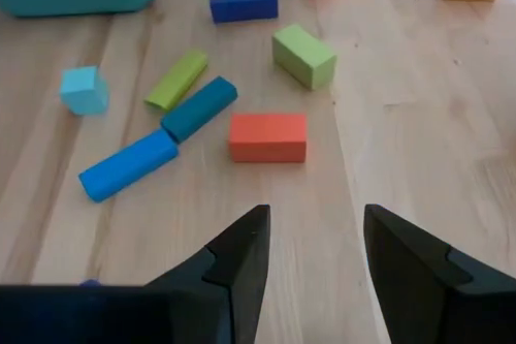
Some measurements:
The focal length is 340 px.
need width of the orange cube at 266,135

Close to 3.8 centimeters.

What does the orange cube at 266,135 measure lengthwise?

5.9 centimeters.

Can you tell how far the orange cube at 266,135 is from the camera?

Maybe 26.0 centimeters.

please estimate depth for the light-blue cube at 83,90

Looks like 29.1 centimeters.

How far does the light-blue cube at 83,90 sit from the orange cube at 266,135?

About 17.0 centimeters, straight-line.

